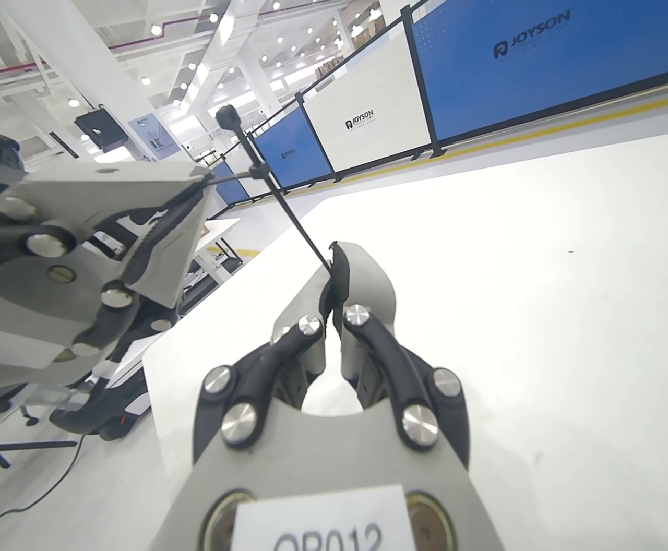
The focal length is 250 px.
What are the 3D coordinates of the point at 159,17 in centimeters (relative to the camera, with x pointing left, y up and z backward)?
(290.4, 395.1, -369.3)

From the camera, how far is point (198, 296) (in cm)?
226.9

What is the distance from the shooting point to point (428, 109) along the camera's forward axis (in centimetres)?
207.0

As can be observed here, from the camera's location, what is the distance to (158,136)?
11.736ft

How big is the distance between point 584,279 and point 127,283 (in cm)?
29.7

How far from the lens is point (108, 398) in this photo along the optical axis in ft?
3.763

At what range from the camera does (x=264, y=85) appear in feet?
15.954

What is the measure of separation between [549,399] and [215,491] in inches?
7.52

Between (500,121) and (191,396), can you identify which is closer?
(191,396)

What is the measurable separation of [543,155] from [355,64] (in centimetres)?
179.7

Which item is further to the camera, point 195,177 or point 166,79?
point 166,79

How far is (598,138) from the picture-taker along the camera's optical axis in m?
1.317

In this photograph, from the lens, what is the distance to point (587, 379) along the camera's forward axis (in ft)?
0.484

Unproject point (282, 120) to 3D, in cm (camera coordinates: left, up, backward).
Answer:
(72.8, 182.9, -299.3)

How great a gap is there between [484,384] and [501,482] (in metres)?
0.054

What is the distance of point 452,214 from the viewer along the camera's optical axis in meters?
0.347

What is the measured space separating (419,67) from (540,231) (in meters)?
2.309

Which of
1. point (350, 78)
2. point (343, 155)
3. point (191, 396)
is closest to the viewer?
point (191, 396)

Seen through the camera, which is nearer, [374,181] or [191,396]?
[191,396]

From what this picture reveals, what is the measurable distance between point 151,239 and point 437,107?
251.9 cm

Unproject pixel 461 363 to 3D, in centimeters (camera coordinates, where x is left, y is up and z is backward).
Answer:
(-9.7, -8.0, -18.7)

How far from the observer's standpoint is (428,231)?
1.121 feet

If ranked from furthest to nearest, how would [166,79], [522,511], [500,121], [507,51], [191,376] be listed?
[166,79] > [500,121] > [507,51] > [191,376] > [522,511]
